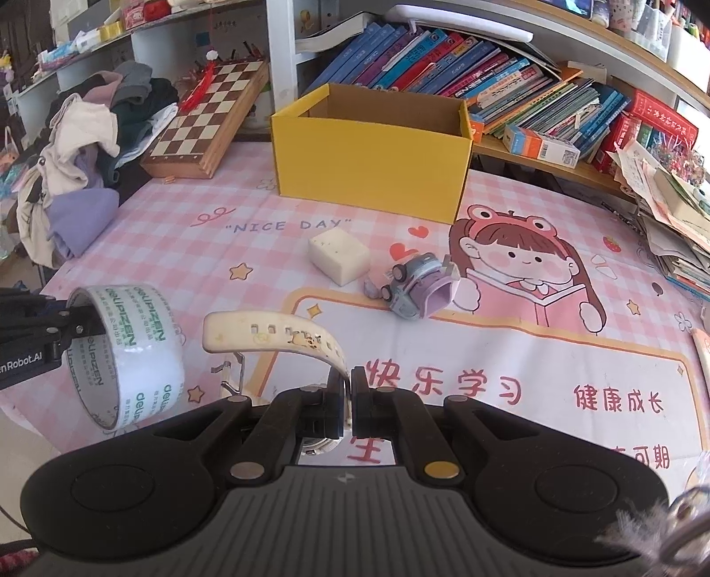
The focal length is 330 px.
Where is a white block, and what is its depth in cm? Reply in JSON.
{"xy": [340, 254], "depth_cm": 31.6}
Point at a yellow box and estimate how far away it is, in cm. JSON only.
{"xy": [372, 151], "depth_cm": 35.3}
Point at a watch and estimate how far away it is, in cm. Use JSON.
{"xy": [274, 337], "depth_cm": 11.3}
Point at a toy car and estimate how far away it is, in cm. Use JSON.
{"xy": [419, 289], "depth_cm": 26.1}
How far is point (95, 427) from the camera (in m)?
0.21
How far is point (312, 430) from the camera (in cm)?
9.1
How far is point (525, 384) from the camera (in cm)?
25.1
